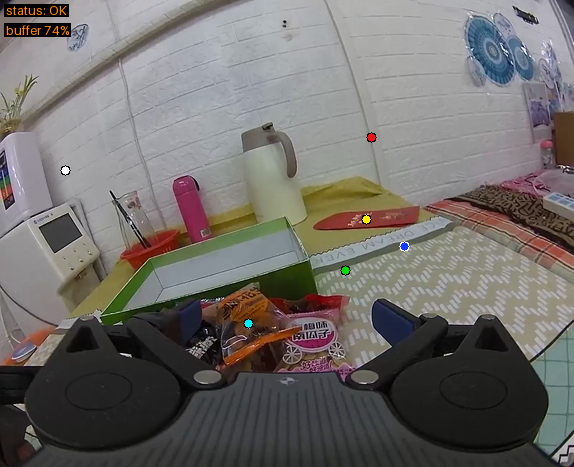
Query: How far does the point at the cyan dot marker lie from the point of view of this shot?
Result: About 20.2 centimeters
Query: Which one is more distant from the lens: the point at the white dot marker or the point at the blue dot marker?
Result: The point at the white dot marker
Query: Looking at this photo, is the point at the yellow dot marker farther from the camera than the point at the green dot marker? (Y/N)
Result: Y
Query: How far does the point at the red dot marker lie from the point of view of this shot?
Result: About 72.8 centimeters
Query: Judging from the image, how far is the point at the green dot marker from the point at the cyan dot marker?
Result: About 21.0 centimeters
